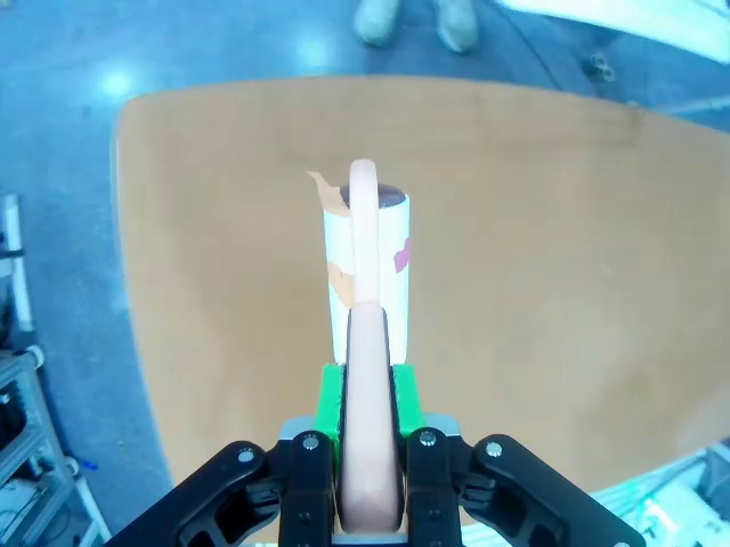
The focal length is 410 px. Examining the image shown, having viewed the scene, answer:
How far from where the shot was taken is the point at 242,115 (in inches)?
15.46

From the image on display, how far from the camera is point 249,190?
1.341 feet

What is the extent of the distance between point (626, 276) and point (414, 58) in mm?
961

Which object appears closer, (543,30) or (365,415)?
(365,415)

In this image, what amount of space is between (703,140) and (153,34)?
1.427 m

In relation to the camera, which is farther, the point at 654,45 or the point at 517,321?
the point at 654,45

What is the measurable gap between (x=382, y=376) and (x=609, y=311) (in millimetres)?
479

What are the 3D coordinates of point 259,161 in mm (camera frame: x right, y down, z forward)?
(-106, -123, 404)

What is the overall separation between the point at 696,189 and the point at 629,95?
1072 mm

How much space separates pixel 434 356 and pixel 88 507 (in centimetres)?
169.1

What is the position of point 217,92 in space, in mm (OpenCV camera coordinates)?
(-152, -197, 384)

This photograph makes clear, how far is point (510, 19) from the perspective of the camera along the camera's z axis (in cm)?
113.7

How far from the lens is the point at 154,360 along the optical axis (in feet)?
1.409

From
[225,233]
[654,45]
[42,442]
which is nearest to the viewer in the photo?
[225,233]

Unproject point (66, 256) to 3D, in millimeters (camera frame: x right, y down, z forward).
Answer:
(-983, -79, 1126)

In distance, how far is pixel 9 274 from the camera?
1.066m

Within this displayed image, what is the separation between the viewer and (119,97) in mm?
1049

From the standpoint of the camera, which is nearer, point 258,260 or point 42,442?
point 258,260

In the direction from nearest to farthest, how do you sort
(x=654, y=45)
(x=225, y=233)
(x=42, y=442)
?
1. (x=225, y=233)
2. (x=42, y=442)
3. (x=654, y=45)

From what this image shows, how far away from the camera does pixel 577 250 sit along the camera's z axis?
0.462 metres

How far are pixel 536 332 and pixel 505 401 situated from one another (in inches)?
3.81

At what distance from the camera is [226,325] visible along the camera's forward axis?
432mm

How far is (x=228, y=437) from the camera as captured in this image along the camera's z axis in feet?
1.501
